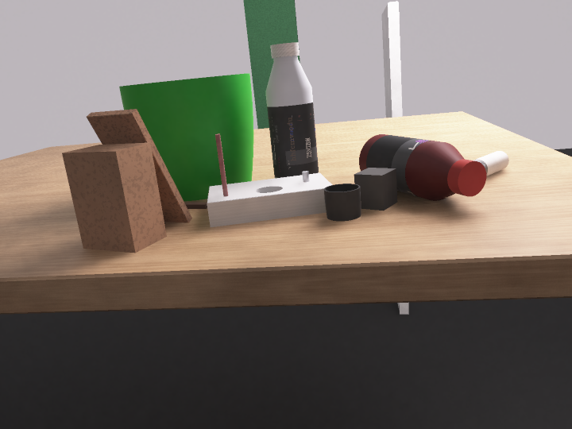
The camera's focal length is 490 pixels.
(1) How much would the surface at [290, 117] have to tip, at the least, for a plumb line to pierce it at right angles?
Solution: about 90 degrees
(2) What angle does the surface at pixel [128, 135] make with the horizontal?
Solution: about 65 degrees
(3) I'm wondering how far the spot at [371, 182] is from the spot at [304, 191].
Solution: about 2.4 inches
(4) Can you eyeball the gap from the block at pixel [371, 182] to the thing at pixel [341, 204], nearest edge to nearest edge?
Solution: about 0.4 inches
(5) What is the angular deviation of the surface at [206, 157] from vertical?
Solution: about 8 degrees
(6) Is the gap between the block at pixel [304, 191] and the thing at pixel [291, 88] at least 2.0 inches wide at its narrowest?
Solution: no
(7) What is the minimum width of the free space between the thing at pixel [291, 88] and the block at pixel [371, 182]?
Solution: about 3.5 inches
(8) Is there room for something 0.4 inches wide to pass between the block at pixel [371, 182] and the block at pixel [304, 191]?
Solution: yes
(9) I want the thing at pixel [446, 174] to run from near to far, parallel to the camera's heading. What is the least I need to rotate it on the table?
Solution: about 21 degrees
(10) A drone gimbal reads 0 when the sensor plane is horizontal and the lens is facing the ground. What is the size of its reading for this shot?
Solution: about 74 degrees
